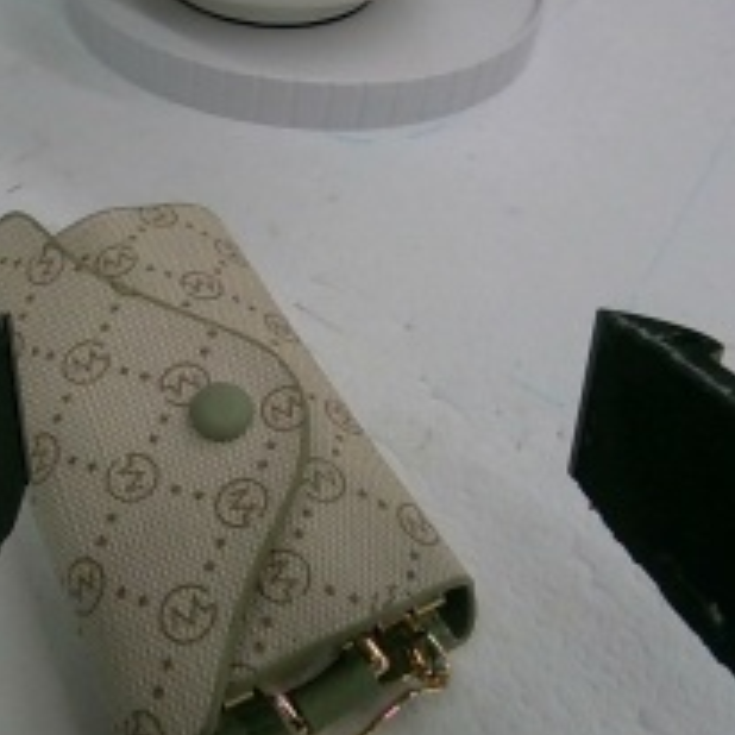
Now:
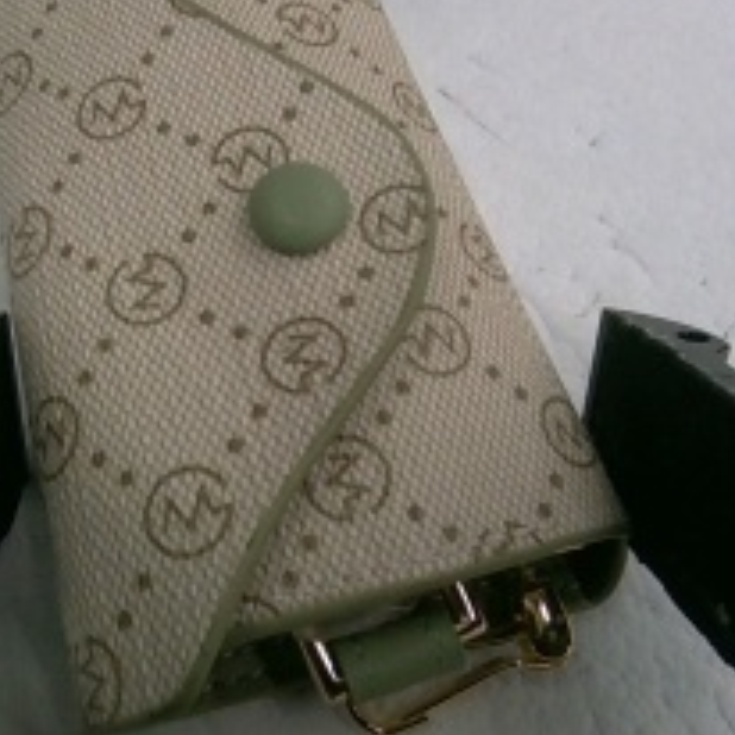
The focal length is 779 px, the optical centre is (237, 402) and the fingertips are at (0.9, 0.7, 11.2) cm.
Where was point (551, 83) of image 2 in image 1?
[371, 290]
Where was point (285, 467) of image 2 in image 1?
[244, 574]
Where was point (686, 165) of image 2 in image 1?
[472, 334]
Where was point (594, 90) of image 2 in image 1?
[401, 291]
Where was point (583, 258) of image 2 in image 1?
[414, 408]
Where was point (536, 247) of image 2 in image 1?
[381, 406]
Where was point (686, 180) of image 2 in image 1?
[473, 344]
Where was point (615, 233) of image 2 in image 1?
[432, 388]
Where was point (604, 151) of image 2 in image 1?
[415, 332]
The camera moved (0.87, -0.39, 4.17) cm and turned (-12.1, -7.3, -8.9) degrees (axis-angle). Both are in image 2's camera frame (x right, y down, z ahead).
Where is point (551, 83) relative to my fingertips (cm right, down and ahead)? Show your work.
Same point in image 1: (371, 290)
Lens distortion: small
With the camera's turn undone = (371, 290) rotated by (12.1, 7.3, 8.9) degrees = (517, 141)
Parallax in y = 141 - 83 = 58 px
Pixels from centre = 141 - 402 = -261 px
Depth = (focal length * move down - pixels from centre * move ahead) / parallax = (779 * (-0.39) - (-261) * 4.17) / 58 = (-303.81 - (-1088.37)) / 58 = 784.56 / 58 = 13.5 cm
Right of the camera = (x - centre x) * depth / focal length = (551 - 237) * 13.5 / 779 = 5.4 cm
Down from the camera = (y - centre y) * depth / focal length = (83 - 402) * 13.5 / 779 = -5.5 cm
Offset = (right, down, depth) - fingertips = (5.4, -5.5, 13.5) - (0.9, 0.7, 11.2) = (4.5, -6.2, 2.3) cm
Between the fingers? no
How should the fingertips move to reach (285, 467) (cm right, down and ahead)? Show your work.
Same point in image 1: (244, 574)
Lens distortion: small
With the camera's turn undone = (244, 574) rotated by (12.1, 7.3, 8.9) degrees = (329, 415)
Parallax in y = 415 - 467 = -52 px
Pixels from centre = 415 - 402 = 13 px
Depth = (focal length * move down - pixels from centre * move ahead) / parallax = (779 * (-0.39) - 13 * 4.17) / (-52) = (-303.81 - 54.21) / (-52) = -358.02 / (-52) = 6.9 cm
Right of the camera = (x - centre x) * depth / focal length = (285 - 237) * 6.9 / 779 = 0.4 cm
Down from the camera = (y - centre y) * depth / focal length = (467 - 402) * 6.9 / 779 = 0.6 cm
Offset = (right, down, depth) - fingertips = (0.4, 0.6, 6.9) - (0.9, 0.7, 11.2) = (-0.5, -0.1, -4.3) cm
Between the fingers? maybe
